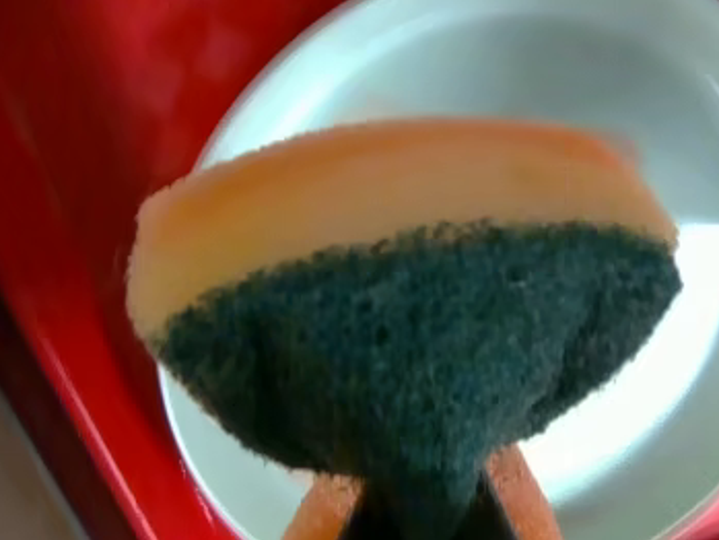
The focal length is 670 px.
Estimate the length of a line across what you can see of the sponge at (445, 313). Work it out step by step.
True span ≈ 4.4 cm
Edge pixels: (272, 147), (553, 417)
Span in the image = √((553 - 272)² + (417 - 147)²) = 390 px
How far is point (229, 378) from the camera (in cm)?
6.9
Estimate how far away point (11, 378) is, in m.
0.168
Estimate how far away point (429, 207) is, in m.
0.067
